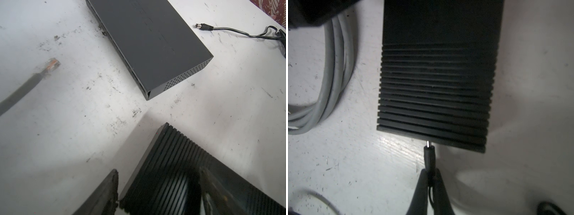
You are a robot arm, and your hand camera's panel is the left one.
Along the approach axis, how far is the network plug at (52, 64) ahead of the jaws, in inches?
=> Approx. 2.5 inches.
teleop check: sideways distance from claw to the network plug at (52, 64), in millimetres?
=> Left by 103 millimetres.
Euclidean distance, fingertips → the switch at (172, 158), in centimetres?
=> Approx. 1.7 centimetres.
